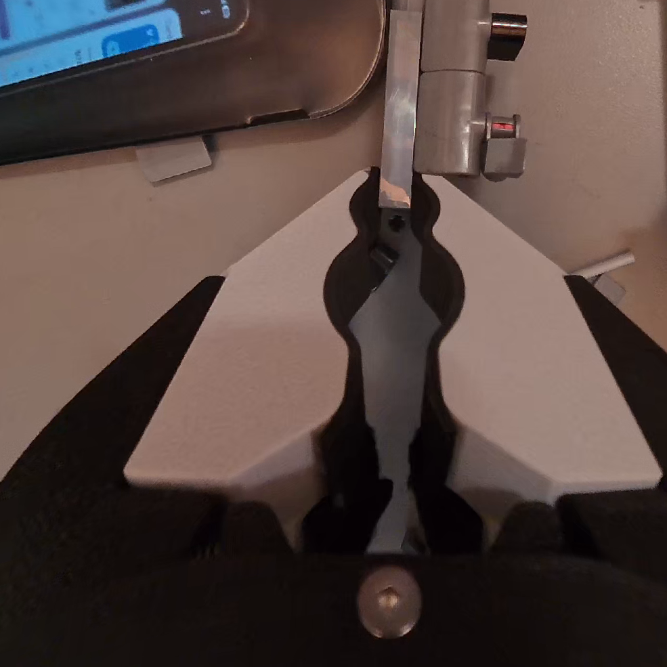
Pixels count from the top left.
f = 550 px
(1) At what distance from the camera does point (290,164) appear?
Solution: 6.5 in
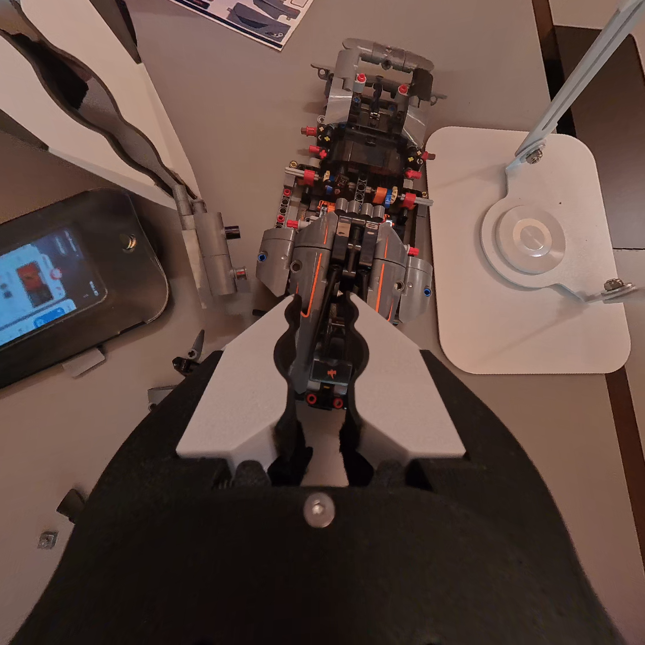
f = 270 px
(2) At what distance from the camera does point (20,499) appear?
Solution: 7.0 in
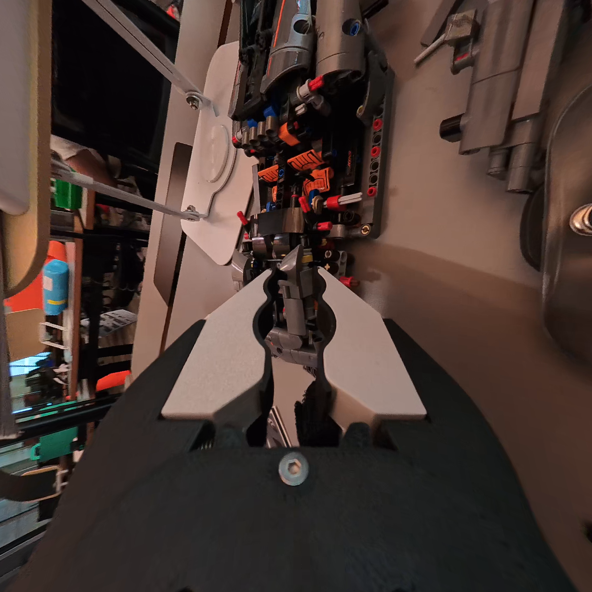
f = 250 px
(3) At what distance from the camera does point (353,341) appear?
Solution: 3.3 in
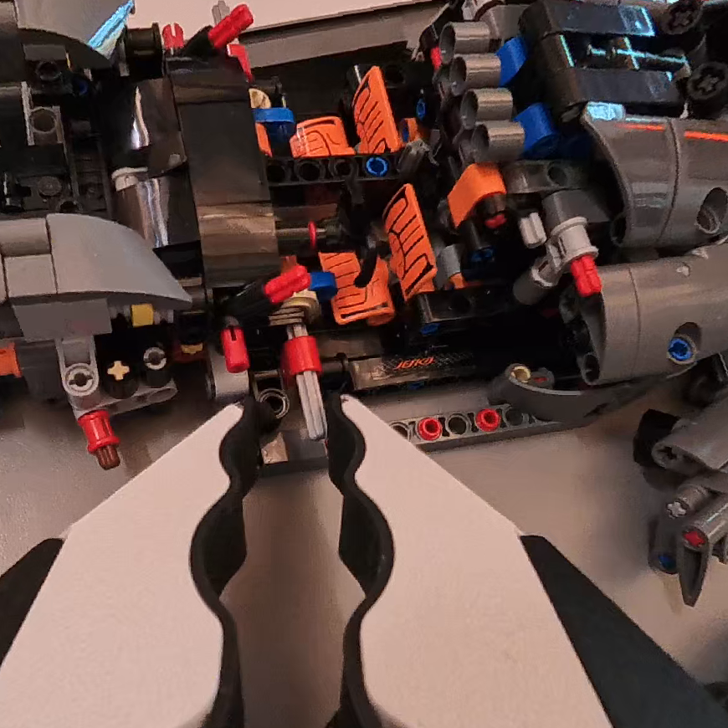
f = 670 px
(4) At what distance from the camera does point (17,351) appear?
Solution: 5.3 in
